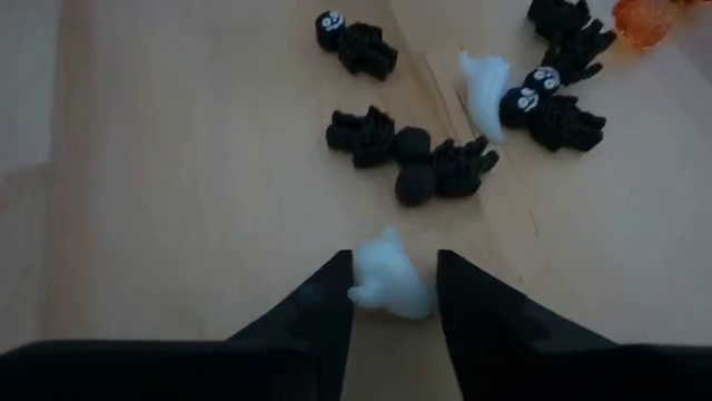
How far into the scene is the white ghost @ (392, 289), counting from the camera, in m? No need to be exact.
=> 0.09 m.
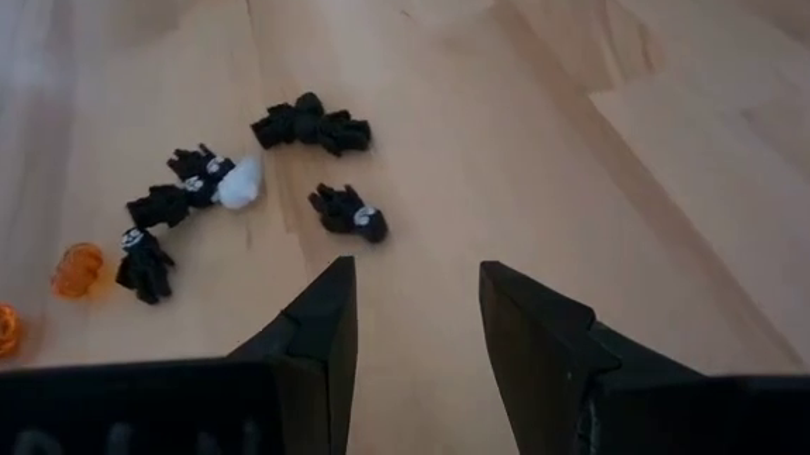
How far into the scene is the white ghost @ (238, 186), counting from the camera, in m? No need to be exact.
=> 0.19 m.
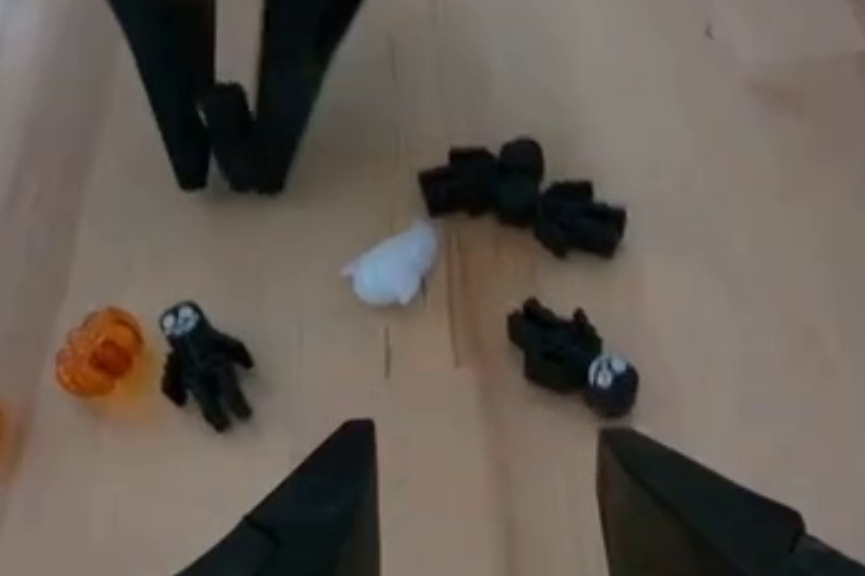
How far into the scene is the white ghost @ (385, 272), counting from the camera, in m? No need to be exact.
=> 0.20 m.
